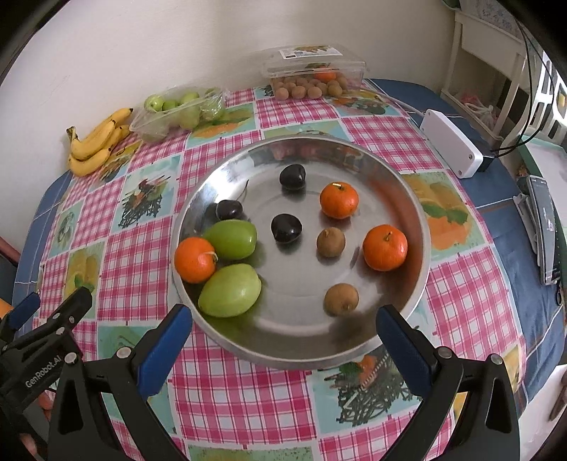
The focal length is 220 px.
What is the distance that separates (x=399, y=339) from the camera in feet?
0.248

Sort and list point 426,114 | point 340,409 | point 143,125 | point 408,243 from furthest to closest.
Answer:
point 143,125 → point 426,114 → point 408,243 → point 340,409

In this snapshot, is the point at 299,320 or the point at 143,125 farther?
the point at 143,125

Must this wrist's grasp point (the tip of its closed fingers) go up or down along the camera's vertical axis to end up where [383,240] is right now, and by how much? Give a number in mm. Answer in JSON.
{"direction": "up", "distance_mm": 39}

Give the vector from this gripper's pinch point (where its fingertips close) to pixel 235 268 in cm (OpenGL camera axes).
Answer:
(-3.8, 1.8, -3.5)

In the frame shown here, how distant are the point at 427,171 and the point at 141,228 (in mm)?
374

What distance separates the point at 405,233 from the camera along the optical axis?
0.580 ft

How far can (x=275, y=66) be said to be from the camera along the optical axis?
25.8 centimetres

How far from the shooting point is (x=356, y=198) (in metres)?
0.190

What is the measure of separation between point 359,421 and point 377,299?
10.6cm

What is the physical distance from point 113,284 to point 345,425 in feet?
0.934

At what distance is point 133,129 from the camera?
269mm

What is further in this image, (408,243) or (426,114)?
(426,114)

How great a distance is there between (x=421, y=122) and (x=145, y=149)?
49.8 centimetres

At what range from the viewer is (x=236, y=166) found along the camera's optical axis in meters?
0.226

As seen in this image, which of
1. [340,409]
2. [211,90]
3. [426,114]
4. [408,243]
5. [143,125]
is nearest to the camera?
[340,409]

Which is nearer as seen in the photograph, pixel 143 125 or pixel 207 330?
pixel 207 330

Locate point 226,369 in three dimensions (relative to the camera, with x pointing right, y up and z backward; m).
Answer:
(-0.047, -0.105, -0.156)

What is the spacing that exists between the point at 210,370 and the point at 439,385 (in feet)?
0.558

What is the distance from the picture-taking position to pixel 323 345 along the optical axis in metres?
0.146

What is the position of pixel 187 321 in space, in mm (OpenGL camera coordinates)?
(-48, -39, -97)

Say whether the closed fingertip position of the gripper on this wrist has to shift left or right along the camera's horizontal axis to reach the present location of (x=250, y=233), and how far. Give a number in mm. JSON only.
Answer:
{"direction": "left", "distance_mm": 28}

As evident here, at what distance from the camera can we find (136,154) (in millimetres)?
318

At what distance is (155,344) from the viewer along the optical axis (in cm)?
6.8

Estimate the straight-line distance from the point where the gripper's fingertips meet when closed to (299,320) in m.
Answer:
0.050

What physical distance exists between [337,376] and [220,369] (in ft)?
0.315

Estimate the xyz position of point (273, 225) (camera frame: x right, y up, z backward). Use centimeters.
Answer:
(-0.8, 1.7, -19.2)
